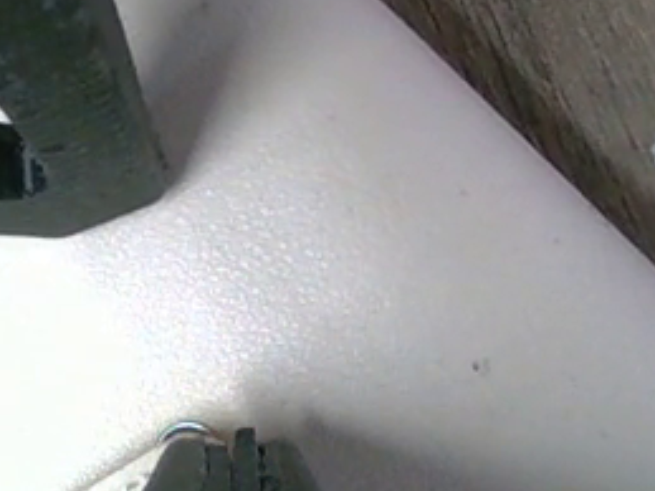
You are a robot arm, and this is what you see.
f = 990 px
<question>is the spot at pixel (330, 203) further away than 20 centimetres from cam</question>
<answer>no</answer>
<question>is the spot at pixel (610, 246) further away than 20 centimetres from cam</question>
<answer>no</answer>
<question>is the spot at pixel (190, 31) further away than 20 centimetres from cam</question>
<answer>no</answer>
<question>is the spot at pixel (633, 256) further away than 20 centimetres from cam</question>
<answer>no</answer>
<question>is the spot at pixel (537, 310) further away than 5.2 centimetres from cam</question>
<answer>yes</answer>
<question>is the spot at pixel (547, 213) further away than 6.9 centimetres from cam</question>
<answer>yes</answer>
